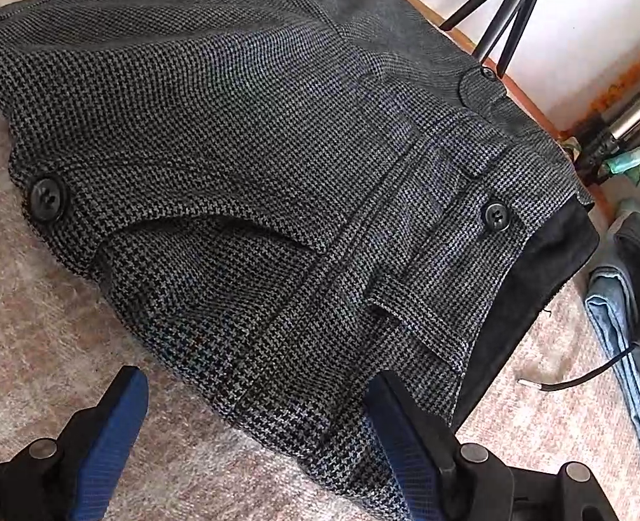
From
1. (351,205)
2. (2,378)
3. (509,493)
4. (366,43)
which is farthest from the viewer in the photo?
(366,43)

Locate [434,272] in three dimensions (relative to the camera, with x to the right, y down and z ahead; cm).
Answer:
(5.4, 0.6, 18.0)

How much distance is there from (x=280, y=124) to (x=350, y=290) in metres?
0.083

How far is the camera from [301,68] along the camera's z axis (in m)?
0.196

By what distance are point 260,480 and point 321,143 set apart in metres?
0.147

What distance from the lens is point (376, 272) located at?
166 mm

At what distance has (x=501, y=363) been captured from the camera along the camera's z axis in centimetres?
19.0

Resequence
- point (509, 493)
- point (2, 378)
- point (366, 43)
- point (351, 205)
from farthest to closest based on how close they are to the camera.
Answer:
1. point (366, 43)
2. point (351, 205)
3. point (2, 378)
4. point (509, 493)

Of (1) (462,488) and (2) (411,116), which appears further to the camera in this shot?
(2) (411,116)

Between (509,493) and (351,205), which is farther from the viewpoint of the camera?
(351,205)

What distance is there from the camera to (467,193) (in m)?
0.212

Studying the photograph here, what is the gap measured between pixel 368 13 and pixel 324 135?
16.1cm

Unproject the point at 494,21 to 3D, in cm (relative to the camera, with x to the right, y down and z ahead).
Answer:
(21.9, -27.8, 37.8)

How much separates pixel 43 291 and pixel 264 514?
11.2 centimetres

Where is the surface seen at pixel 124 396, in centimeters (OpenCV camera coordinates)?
(-4.9, 3.5, 8.8)

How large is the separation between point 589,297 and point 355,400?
0.241 metres

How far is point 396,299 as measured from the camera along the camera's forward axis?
16.3 cm

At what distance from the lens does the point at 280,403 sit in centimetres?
11.1

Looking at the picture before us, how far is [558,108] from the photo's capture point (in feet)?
1.420

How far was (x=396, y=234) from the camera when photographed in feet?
0.590

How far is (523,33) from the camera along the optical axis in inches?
16.11

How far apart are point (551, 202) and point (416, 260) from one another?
0.114 m
